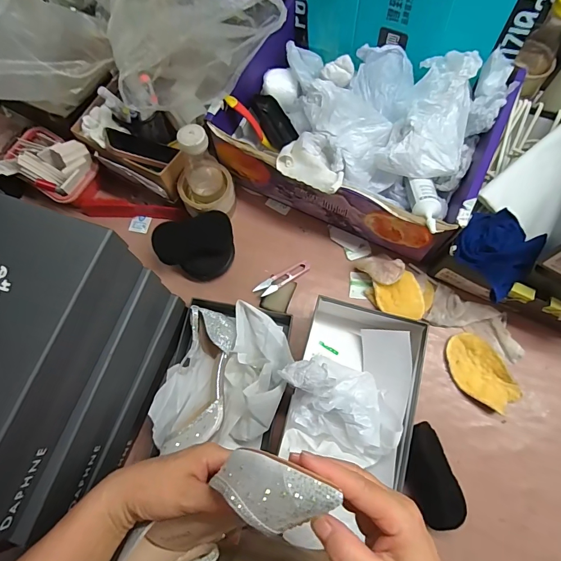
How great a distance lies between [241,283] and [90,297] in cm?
30.2

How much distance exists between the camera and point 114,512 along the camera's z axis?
32.5cm

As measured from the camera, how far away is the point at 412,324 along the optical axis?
53.6cm

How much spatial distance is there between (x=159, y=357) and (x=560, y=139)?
674mm

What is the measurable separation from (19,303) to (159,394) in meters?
0.231

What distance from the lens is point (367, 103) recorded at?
0.607 metres

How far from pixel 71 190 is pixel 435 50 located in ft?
2.064

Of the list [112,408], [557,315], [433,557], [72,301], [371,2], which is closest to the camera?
[433,557]

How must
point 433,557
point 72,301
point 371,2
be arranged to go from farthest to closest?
point 371,2 > point 72,301 > point 433,557

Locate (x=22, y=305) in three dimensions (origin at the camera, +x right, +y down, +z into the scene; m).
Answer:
(-0.234, 0.023, 0.347)

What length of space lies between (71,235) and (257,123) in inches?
14.26

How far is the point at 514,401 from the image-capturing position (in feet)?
1.874

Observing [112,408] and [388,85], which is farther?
[388,85]

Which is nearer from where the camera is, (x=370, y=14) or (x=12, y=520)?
(x=12, y=520)

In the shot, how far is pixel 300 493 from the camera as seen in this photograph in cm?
25.1

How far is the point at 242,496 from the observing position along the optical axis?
272 mm

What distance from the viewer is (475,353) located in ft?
1.909

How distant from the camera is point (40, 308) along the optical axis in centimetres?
34.3

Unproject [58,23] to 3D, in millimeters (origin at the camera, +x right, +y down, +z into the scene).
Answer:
(-347, -402, 596)

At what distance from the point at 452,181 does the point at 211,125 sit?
37.2 cm

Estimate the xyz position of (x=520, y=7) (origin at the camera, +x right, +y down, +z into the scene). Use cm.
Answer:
(32.2, -36.6, 51.1)

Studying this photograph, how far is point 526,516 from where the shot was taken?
52.1cm
